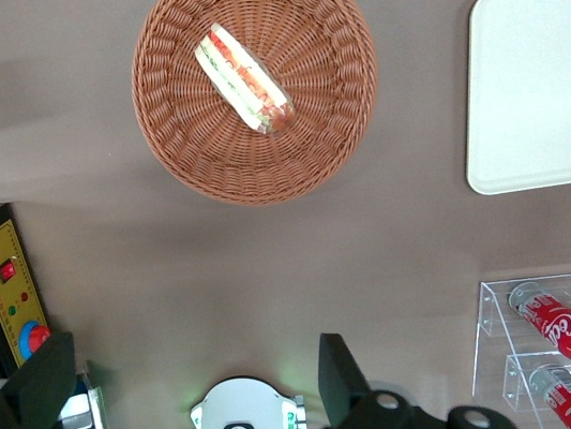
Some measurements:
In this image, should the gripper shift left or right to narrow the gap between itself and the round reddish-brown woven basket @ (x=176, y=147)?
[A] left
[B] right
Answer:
[A]
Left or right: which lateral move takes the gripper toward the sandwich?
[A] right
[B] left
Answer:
[A]
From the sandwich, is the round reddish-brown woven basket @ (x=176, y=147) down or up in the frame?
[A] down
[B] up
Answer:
[A]
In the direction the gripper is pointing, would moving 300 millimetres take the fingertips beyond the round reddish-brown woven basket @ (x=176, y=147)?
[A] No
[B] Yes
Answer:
[A]
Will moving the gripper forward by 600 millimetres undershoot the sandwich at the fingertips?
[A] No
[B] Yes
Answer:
[A]
